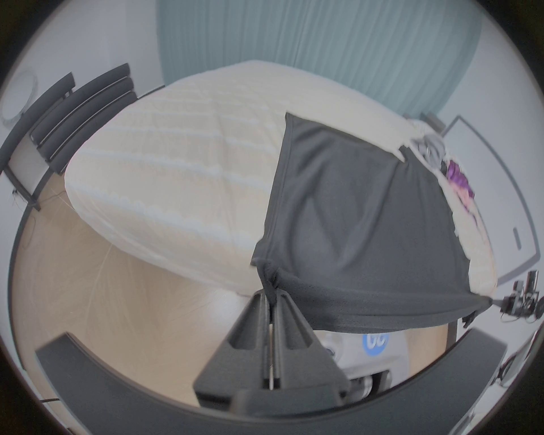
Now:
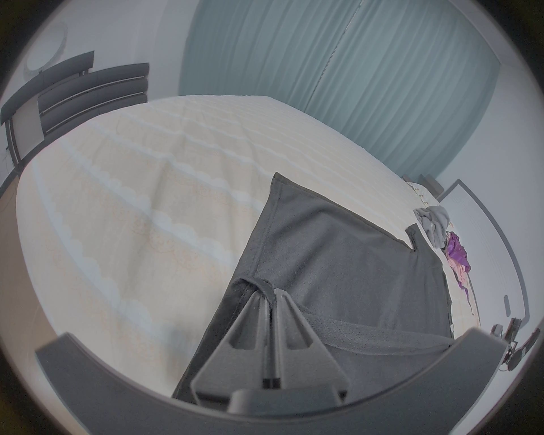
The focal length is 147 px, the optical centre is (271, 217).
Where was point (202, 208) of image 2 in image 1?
[251, 132]
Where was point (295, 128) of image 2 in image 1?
[290, 83]
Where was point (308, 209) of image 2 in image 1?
[313, 128]
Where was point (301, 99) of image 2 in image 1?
[288, 56]
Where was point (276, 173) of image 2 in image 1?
[287, 113]
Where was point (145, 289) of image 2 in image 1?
[235, 165]
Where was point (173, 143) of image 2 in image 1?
[210, 106]
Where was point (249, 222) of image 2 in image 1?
[280, 135]
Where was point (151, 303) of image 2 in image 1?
[241, 169]
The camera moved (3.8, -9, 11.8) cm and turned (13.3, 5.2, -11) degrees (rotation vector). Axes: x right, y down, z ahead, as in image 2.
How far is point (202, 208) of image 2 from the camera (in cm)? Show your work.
Match in image 1: (251, 132)
Lens distortion: too large to triangulate
Depth by eye: about 14.6 cm
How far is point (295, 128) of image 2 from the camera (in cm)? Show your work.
Match in image 1: (290, 83)
Lens distortion: too large to triangulate
Depth by eye: about 49.6 cm
